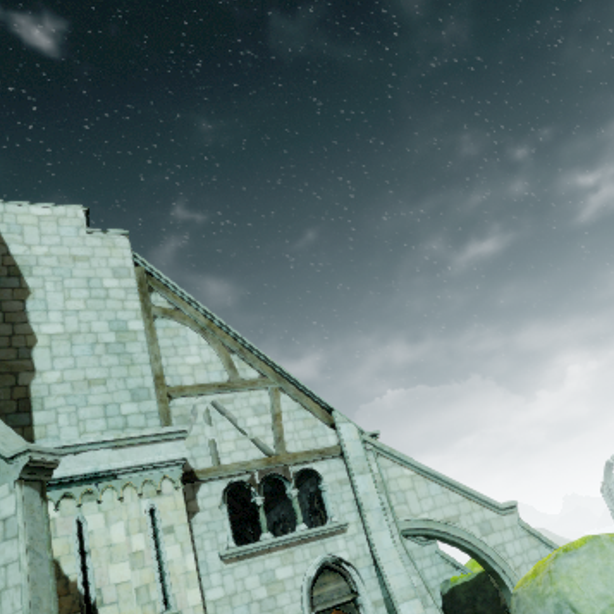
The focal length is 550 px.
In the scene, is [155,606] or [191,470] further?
[191,470]

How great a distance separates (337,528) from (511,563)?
576 cm

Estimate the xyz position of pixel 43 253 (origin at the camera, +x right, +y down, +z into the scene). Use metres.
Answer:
(-6.65, -1.20, 15.25)

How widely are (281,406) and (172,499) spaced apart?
430 centimetres

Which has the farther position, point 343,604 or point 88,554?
point 343,604

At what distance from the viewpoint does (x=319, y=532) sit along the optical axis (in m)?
13.9

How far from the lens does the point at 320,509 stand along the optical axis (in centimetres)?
1936

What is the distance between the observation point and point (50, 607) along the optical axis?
25.9 ft

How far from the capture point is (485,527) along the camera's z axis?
51.4ft

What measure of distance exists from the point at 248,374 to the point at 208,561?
5.22 m

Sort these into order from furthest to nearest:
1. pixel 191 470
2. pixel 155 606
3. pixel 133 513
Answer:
pixel 191 470
pixel 133 513
pixel 155 606

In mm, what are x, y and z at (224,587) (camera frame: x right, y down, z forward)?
(-1912, 6707, 12613)

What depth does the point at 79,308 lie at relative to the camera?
14.7m

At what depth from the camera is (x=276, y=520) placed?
70.2ft

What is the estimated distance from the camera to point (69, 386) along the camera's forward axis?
532 inches

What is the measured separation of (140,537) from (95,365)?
440cm

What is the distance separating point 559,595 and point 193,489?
28.6 feet

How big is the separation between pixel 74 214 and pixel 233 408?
685cm

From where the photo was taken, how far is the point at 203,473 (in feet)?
45.6

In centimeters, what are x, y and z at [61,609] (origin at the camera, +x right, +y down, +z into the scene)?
(-471, 595, 1064)

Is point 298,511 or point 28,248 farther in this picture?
point 28,248

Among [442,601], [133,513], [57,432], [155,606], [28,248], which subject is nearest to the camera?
[155,606]

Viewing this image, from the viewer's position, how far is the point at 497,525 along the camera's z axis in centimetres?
1586
